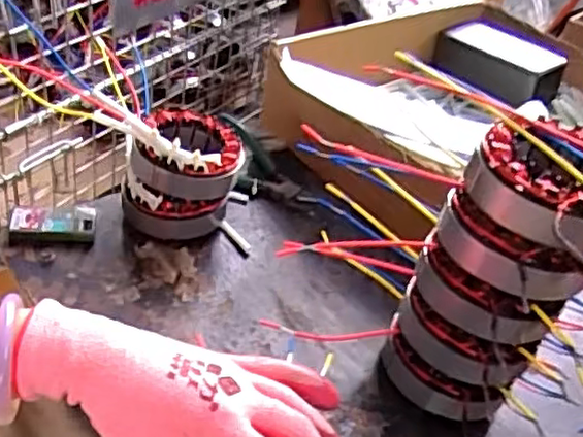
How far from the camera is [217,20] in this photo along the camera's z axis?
144.0 cm

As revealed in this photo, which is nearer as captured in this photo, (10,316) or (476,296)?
(10,316)

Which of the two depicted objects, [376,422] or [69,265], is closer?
[376,422]

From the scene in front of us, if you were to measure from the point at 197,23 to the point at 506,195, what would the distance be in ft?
3.809

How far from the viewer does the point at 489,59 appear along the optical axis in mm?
739

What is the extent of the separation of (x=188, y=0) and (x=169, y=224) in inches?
31.27

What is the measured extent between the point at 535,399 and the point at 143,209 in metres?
0.312

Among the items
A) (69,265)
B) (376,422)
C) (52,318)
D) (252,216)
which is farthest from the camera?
(252,216)

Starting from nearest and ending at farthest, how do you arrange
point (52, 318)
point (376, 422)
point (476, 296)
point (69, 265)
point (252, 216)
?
point (52, 318) < point (476, 296) < point (376, 422) < point (69, 265) < point (252, 216)

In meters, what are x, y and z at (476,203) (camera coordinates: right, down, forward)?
(0.098, -0.007, 0.385)

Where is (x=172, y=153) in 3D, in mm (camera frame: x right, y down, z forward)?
(-89, -48, 499)

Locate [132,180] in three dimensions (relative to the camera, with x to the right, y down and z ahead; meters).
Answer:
(-0.127, -0.030, 0.530)

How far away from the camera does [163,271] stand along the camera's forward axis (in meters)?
0.523

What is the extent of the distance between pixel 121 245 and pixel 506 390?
0.987 ft

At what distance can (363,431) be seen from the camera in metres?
0.448

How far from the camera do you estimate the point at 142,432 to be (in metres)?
0.340

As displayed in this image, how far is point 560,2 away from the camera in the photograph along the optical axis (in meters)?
1.993

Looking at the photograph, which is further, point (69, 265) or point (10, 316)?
point (69, 265)

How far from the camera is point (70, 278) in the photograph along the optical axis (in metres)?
0.504

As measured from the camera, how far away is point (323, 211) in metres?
0.615

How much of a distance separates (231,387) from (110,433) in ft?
0.221

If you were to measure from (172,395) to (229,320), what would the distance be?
16.1 centimetres

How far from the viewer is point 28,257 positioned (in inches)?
20.03
